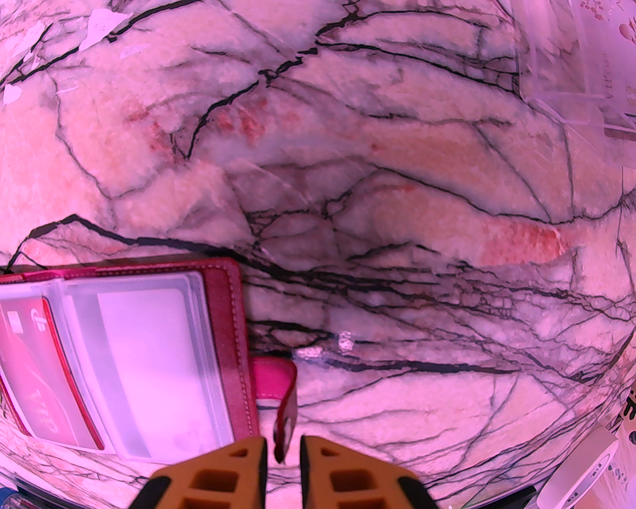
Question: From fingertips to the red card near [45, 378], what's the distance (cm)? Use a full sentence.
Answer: The distance separating the red card near [45, 378] from the fingertips is 12 cm.

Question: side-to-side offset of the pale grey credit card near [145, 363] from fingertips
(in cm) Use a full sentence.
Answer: Seen from the wrist camera, the pale grey credit card near [145, 363] is offset from the fingertips by 6 cm left.

